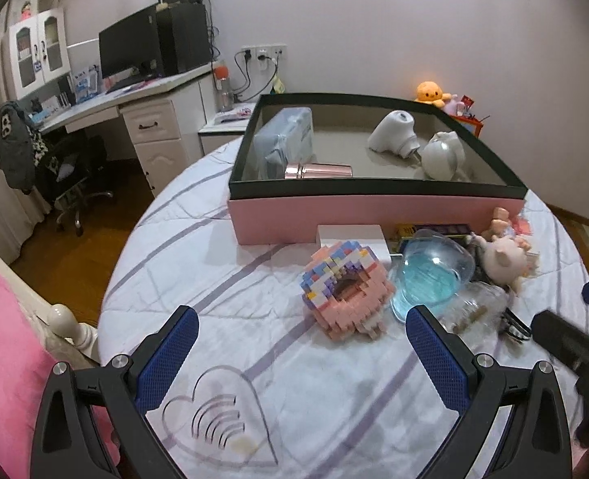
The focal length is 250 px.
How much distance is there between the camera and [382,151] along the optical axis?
29.7 cm

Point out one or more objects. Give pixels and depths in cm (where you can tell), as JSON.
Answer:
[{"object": "striped bedcover", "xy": [233, 277], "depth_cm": 17.7}, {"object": "clear dome", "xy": [432, 277]}, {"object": "pink box", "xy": [367, 215], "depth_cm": 18.3}]

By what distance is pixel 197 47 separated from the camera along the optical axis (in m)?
0.901

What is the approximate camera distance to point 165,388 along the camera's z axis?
70mm

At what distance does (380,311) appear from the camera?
0.141 m

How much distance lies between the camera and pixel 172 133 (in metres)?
0.917

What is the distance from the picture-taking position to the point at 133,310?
0.504 feet

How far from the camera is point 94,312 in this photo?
87.2 centimetres

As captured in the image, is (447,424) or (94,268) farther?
(94,268)

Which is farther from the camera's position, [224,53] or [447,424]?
[224,53]

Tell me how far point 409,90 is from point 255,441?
4.825 ft

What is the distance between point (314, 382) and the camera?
126 mm

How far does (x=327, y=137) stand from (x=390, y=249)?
0.200 meters

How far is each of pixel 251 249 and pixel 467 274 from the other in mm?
171

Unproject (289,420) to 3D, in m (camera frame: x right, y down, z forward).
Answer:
(-0.003, 0.097, 0.110)

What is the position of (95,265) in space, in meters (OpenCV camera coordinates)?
(-1.100, 0.151, 1.056)

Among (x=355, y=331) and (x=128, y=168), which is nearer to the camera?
(x=355, y=331)

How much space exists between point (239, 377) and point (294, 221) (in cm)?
11.4
